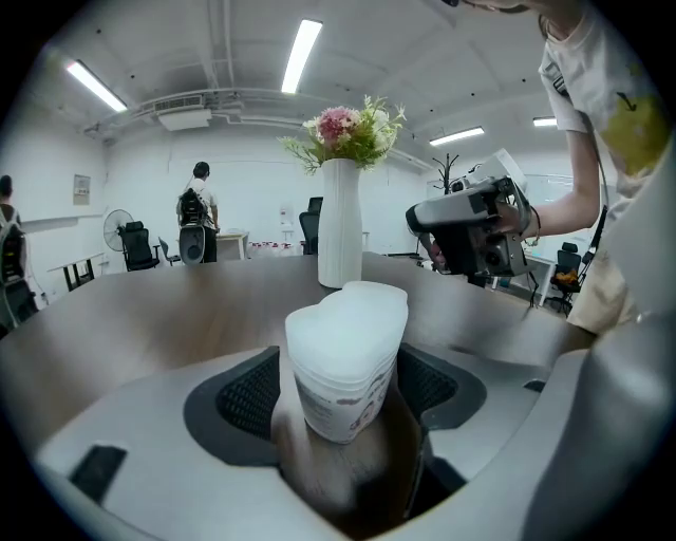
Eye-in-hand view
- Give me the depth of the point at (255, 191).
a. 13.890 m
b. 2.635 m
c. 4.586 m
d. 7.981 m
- b
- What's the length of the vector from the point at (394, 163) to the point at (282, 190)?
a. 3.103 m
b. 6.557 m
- a
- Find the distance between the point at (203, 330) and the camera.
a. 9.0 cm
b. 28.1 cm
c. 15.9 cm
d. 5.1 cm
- c
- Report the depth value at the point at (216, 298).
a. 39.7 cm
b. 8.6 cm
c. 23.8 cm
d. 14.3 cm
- c
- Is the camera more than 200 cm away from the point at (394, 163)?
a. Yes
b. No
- a
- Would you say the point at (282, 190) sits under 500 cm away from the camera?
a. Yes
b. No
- a
